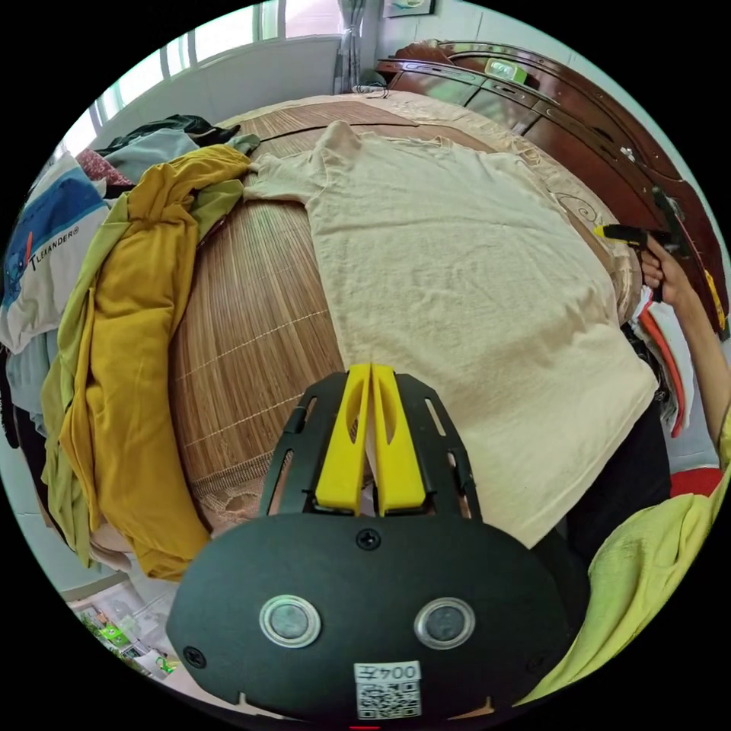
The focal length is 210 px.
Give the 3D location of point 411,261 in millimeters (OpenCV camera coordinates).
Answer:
(59, -157, 279)

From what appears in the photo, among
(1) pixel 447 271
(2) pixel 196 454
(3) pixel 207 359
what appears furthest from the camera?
(1) pixel 447 271

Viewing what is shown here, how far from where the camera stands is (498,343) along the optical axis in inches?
9.86

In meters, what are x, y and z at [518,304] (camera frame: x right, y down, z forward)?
(0.227, -0.104, 0.273)

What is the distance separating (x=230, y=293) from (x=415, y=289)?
0.26 meters

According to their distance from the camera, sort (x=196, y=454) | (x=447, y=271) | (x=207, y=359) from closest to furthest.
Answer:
(x=196, y=454), (x=207, y=359), (x=447, y=271)

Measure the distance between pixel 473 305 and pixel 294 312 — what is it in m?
0.24

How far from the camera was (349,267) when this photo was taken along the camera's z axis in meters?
0.27

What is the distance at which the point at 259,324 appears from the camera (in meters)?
0.24

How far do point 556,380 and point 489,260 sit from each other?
0.22 m

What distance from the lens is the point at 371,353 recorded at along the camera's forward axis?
0.24m

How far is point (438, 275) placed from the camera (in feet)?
0.90

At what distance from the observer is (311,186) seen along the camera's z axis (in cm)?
31.9

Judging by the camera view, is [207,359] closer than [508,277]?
Yes

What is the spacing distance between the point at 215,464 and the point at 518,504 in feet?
1.21

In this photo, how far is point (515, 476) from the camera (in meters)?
0.21

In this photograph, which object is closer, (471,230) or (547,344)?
(547,344)

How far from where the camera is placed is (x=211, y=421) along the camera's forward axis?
0.21 metres

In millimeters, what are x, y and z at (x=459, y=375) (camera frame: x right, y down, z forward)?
(103, 3, 235)

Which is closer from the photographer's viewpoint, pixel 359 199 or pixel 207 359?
pixel 207 359

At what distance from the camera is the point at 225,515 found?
7.42 inches

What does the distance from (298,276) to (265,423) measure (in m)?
0.19

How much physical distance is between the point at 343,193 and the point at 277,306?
273 millimetres
